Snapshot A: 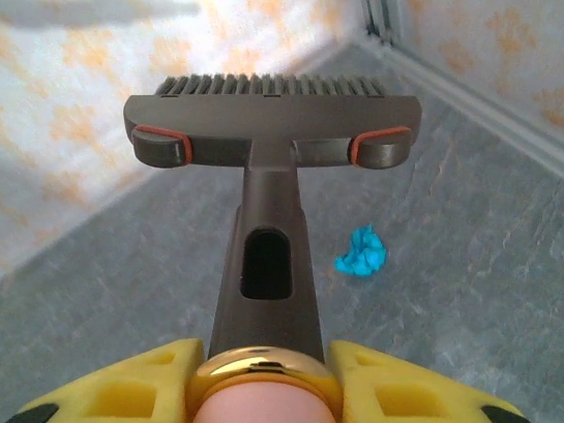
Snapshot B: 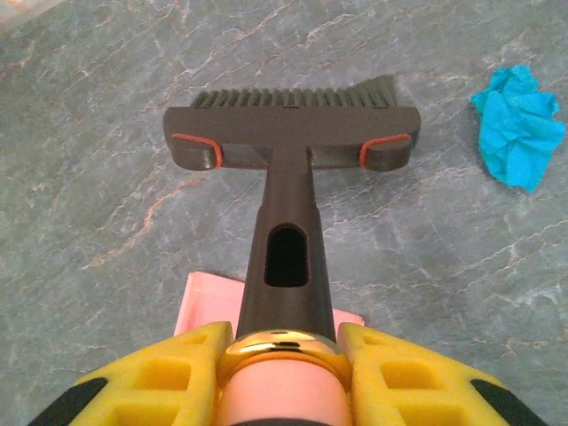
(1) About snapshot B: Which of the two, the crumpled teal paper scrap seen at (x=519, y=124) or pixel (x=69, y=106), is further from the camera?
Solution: Looks like pixel (x=69, y=106).
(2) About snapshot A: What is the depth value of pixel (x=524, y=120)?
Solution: I'd estimate 0.398 m.
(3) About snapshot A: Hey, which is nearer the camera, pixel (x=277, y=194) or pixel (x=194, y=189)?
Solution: Pixel (x=277, y=194) is nearer.
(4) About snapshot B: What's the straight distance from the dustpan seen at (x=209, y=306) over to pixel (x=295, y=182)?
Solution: About 0.194 m apart.
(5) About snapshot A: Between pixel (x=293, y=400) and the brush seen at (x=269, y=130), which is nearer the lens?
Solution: Going with pixel (x=293, y=400).
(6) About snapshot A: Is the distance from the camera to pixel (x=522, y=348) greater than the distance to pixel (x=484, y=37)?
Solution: Nope.
